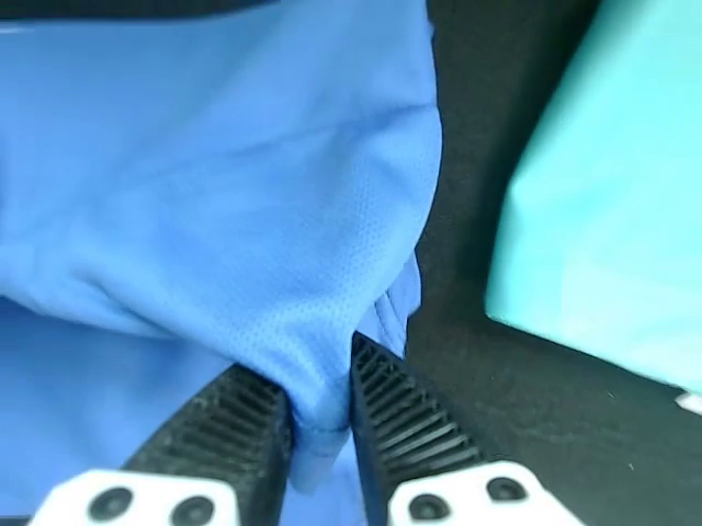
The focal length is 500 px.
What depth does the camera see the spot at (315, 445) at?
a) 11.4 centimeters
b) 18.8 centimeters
a
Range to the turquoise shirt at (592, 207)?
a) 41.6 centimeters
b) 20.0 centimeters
b
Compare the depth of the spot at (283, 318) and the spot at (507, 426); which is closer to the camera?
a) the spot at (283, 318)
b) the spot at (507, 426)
a
